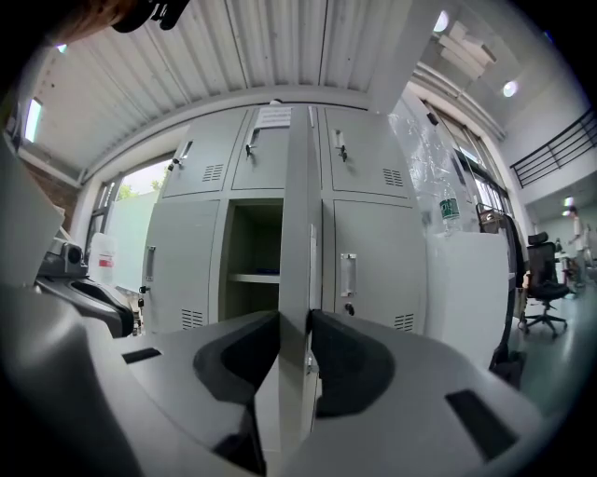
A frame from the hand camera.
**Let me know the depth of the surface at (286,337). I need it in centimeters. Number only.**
9.8

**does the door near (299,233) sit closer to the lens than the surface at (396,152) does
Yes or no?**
Yes.

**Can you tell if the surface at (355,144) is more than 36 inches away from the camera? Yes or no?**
No.

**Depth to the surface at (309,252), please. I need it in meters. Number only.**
0.105

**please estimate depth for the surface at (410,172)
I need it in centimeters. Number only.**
38.8

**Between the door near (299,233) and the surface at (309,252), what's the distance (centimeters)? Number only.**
1.6

